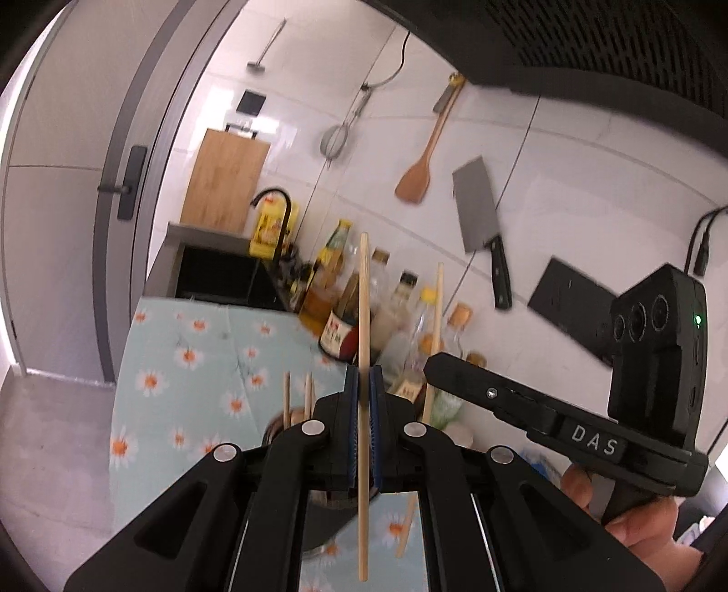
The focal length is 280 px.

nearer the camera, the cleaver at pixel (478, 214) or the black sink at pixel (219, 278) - The cleaver
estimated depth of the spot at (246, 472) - 2.5 inches
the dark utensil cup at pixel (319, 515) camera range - 6.4 inches
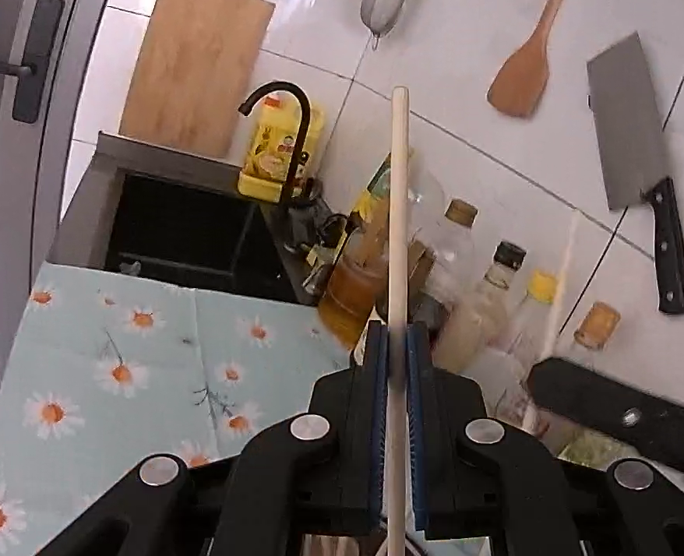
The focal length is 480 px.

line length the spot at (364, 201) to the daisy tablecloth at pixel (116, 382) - 18.5 inches
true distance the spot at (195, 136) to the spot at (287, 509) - 41.4 inches
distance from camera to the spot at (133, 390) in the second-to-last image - 11.8 inches
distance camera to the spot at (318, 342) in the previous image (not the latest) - 25.6 inches
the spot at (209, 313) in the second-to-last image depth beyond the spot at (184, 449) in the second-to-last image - 11.6 inches
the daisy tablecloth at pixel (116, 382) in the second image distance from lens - 18.2 inches
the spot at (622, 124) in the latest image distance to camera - 16.2 inches
